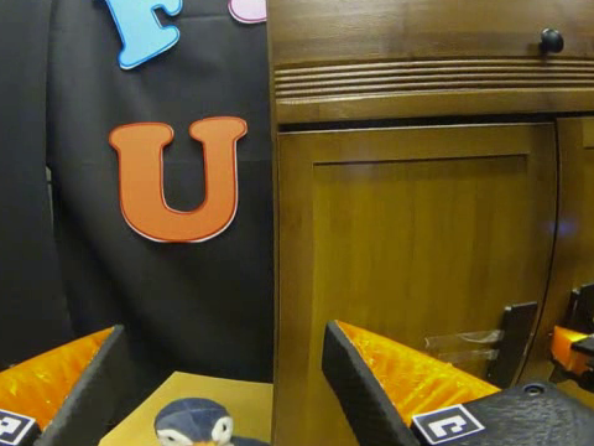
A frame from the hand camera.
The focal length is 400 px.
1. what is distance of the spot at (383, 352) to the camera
13.0 cm.
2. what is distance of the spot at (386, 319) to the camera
35.3 cm.
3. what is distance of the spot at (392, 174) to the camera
32.0 cm.
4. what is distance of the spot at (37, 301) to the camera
70.1 cm.
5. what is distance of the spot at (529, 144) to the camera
30.4 cm.
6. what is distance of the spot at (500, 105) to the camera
29.8 cm.
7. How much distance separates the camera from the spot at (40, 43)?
64.3 cm.
